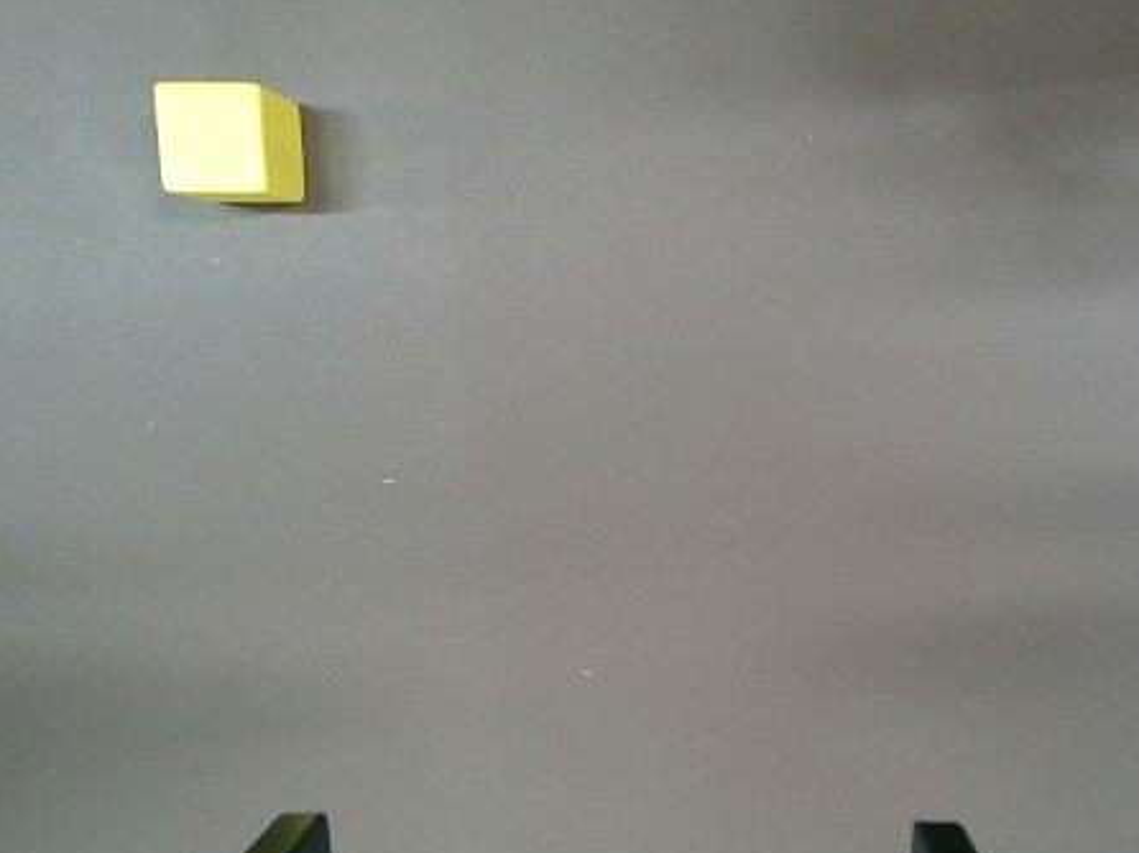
(1) What's the minimum gripper opening that fits around the yellow block?
(A) 10.5 in (B) 21.8 in (C) 2.5 in (D) 5.1 in
Solution: C
